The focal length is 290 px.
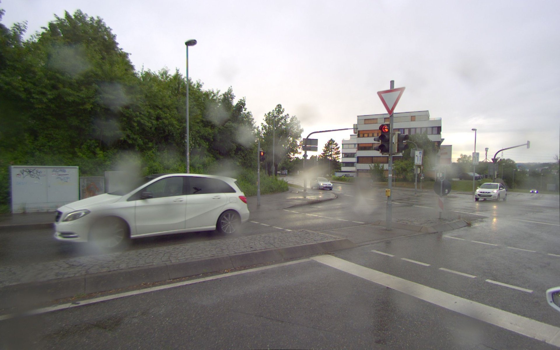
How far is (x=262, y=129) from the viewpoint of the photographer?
60.3 m

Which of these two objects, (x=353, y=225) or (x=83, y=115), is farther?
(x=83, y=115)

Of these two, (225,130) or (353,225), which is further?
(225,130)

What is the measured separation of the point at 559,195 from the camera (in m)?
22.3

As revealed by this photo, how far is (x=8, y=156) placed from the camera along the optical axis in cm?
1119

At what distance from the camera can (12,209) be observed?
31.1 feet

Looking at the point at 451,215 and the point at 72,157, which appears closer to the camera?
the point at 451,215

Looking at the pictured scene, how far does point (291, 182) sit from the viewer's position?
3821 cm

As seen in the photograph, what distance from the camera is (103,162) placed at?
13.2 meters

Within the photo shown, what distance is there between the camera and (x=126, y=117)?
14.4 metres

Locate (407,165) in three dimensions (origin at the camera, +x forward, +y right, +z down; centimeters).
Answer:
(5765, 2510, -220)

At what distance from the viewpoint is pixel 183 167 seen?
17.8 m

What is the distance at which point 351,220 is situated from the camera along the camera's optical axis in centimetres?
1014

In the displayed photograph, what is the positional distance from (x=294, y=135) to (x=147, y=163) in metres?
33.9

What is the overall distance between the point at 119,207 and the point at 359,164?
2799 inches

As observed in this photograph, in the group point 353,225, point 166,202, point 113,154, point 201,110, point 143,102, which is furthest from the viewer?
point 201,110

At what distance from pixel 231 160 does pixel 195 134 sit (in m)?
4.50

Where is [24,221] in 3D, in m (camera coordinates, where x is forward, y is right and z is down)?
(7.87, -7.06, 1.16)

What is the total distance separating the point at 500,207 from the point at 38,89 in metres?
23.6

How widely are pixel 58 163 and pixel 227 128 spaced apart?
11.6 m

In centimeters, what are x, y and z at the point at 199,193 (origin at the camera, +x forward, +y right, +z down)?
(709, -203, 39)

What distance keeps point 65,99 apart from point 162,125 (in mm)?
5019

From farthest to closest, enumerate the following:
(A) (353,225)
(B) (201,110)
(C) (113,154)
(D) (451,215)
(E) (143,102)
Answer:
1. (B) (201,110)
2. (E) (143,102)
3. (C) (113,154)
4. (D) (451,215)
5. (A) (353,225)
